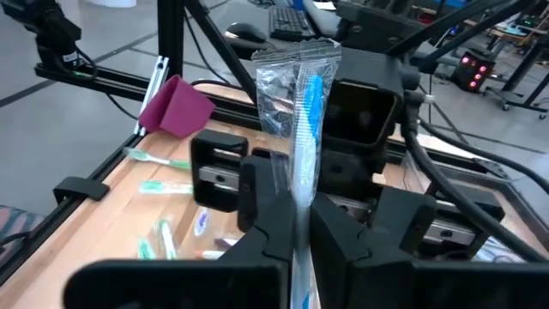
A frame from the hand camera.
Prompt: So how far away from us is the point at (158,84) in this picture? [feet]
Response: ~1.6ft

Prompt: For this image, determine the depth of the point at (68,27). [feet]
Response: ~1.7ft

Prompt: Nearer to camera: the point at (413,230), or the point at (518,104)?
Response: the point at (413,230)

